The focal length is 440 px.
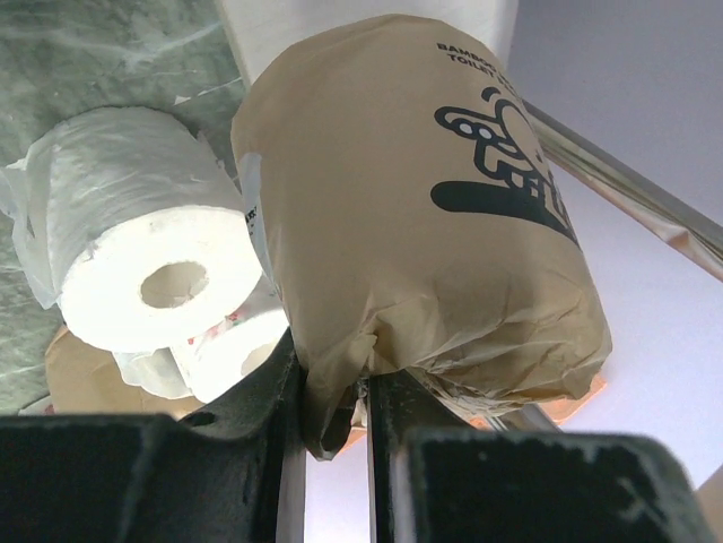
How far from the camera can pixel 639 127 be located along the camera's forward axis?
0.34 meters

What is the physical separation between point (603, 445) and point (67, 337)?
40.7 cm

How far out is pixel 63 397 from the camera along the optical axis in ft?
1.07

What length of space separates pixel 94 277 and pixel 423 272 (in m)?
0.18

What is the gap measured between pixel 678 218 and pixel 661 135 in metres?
0.10

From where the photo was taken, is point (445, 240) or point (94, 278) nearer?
point (445, 240)

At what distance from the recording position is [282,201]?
0.12m

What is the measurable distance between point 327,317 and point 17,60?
231mm

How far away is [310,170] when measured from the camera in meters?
0.12

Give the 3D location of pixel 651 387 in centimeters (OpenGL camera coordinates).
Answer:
(28.9, -11.2, -43.4)

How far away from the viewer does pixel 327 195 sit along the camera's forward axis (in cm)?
11.2

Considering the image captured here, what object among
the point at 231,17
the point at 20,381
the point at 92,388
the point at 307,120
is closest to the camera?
the point at 307,120

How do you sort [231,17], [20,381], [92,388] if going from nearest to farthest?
1. [231,17]
2. [92,388]
3. [20,381]

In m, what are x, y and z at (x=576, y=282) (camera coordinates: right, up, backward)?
(0.055, -0.002, -0.112)

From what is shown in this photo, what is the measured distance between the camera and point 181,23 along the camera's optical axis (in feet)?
0.82

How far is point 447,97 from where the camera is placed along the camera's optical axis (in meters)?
0.13

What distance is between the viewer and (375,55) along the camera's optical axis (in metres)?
0.13

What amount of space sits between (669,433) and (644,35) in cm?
37.6

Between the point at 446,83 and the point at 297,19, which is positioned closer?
the point at 446,83

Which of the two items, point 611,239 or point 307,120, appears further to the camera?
point 611,239

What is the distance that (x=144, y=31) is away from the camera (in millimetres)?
241

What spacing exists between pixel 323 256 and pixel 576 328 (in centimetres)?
6.8

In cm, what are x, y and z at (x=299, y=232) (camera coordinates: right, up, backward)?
(-1.5, 1.1, -11.2)
